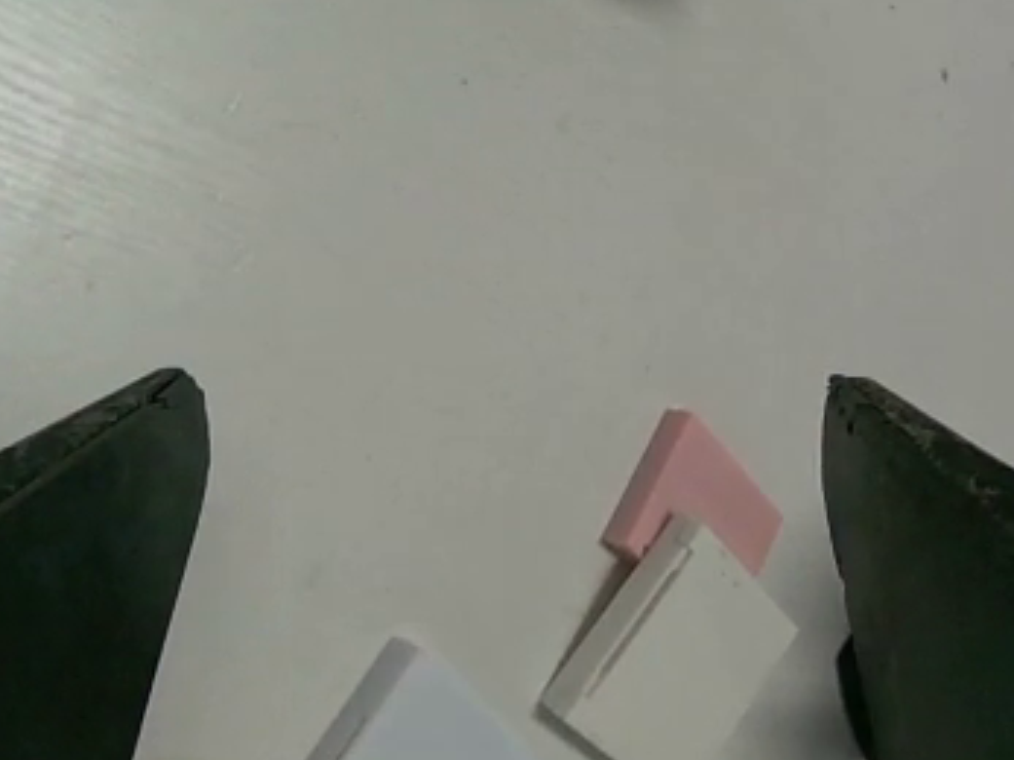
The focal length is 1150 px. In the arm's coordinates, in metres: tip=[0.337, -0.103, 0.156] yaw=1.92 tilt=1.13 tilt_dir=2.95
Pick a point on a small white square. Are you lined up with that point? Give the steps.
Small white square: pixel (667, 670)
Spot straight below the gripper: (47, 348)
Gap right in the image ≈ 0.191 m
Gap up in the image ≈ -0.113 m
Image right, in the arm's axes = (cos(yaw), sin(yaw)) = (cos(1.92), sin(1.92)) = (-0.342, 0.940)
Image up, in the arm's axes = (-sin(yaw), cos(yaw)) = (-0.940, -0.342)
Move = gap right × image right + gap up × image up = 0.191 × (-0.342, 0.940) + (-0.113) × (-0.940, -0.342) = (0.041, 0.218) m
Goal = tip + move = (0.337, -0.103) + (0.041, 0.218) = (0.378, 0.115) m
Distance to move = √(0.041² + 0.218²) = 0.222 m
Lined up (within 0.02 m)? 0.222 ≥ 0.02, so no
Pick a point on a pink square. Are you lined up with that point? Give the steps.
Pink square: pixel (694, 477)
Spot straight below the gripper: (47, 348)
Gap right in the image ≈ 0.212 m
Gap up in the image ≈ -0.054 m
Image right, in the arm's axes = (cos(yaw), sin(yaw)) = (cos(1.92), sin(1.92)) = (-0.342, 0.940)
Image up, in the arm's axes = (-sin(yaw), cos(yaw)) = (-0.940, -0.342)
Move = gap right × image right + gap up × image up = 0.212 × (-0.342, 0.940) + (-0.054) × (-0.940, -0.342) = (-0.022, 0.218) m
Goal = tip + move = (0.337, -0.103) + (-0.022, 0.218) = (0.315, 0.115) m
Distance to move = √((-0.022)² + 0.218²) = 0.219 m
Lined up (within 0.02 m)? 0.219 ≥ 0.02, so no
